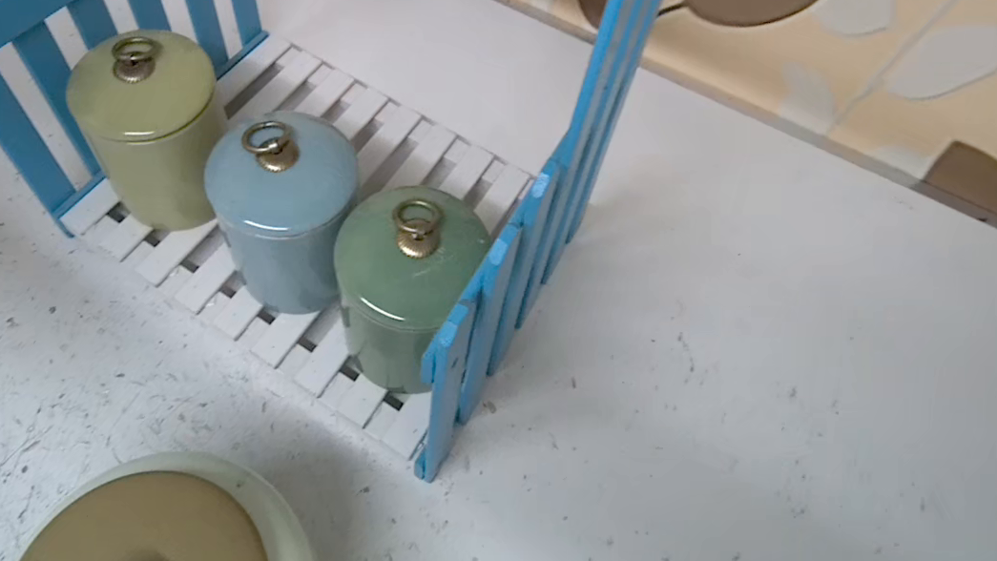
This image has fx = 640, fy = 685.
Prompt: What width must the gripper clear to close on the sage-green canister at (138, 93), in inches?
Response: Approximately 2.7 in.

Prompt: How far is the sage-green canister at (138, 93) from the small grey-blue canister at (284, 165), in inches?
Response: It's about 3.8 in.

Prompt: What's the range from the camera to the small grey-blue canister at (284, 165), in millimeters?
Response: Roughly 331 mm from the viewpoint.

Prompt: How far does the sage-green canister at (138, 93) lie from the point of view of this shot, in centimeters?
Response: 35.1 cm.

